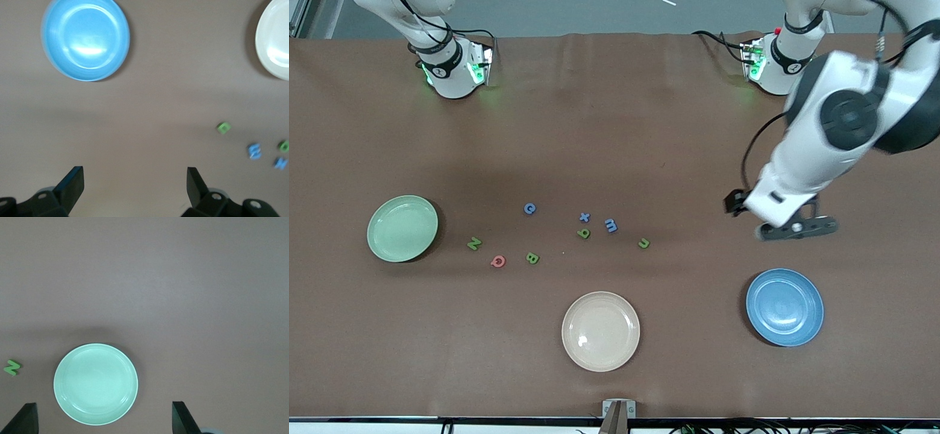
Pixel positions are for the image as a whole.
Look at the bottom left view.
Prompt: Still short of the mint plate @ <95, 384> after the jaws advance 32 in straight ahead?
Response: no

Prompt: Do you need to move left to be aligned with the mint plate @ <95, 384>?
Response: yes

